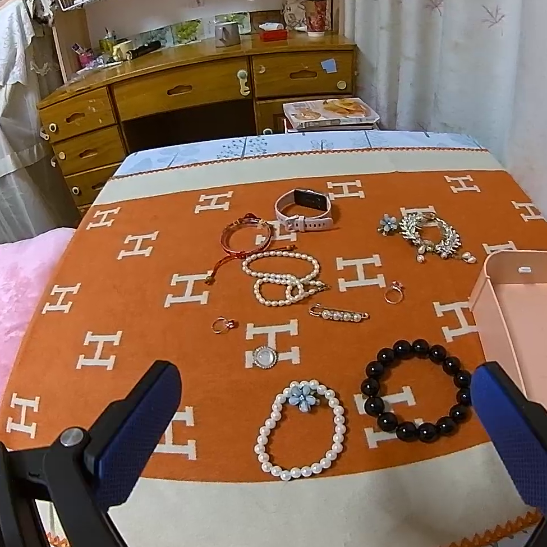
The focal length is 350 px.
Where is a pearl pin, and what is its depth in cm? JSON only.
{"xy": [340, 314], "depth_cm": 30.3}
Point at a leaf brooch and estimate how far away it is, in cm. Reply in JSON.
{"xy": [428, 235], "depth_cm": 38.2}
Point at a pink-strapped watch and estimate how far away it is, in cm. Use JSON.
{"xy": [303, 211], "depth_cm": 41.5}
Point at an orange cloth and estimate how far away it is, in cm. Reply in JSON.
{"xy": [145, 312], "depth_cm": 30.9}
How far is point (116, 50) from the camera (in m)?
1.060
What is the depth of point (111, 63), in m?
1.077
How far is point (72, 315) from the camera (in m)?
0.304
